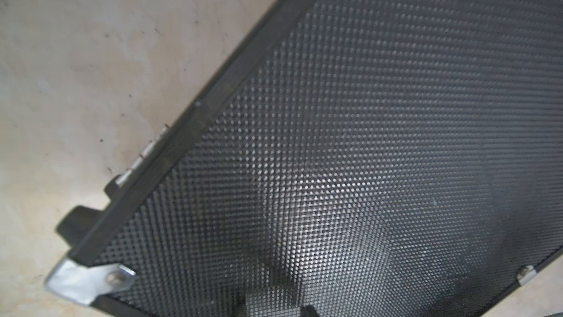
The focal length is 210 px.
how far to the point located at (351,155) from gripper tips in each direction
Roughly is fine. Don't use digits.
=> thirty millimetres right, sixty-four millimetres up, seven millimetres forward
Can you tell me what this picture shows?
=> A large dark panel with a bumpy, grid-like texture and a metal bracket at one corner, seen against a pale, mottled surface.
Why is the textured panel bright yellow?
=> It isn't yellow; it's dark grey or black.
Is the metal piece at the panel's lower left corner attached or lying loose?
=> It appears to be attached to the corner of the panel.
